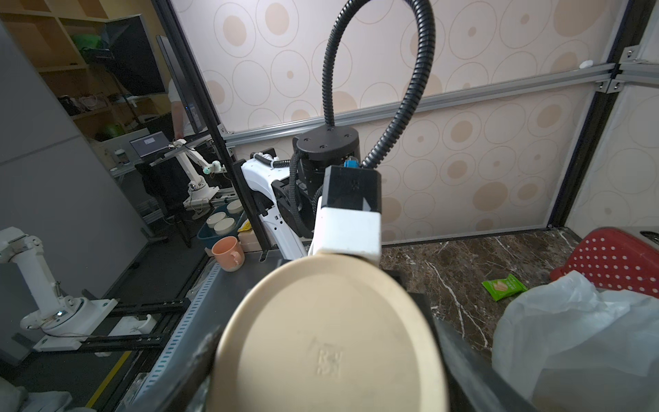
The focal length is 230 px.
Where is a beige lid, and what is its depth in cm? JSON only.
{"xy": [323, 366], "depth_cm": 6.9}
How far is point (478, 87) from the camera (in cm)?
58.8
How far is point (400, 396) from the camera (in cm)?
6.4
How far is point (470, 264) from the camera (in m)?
0.682
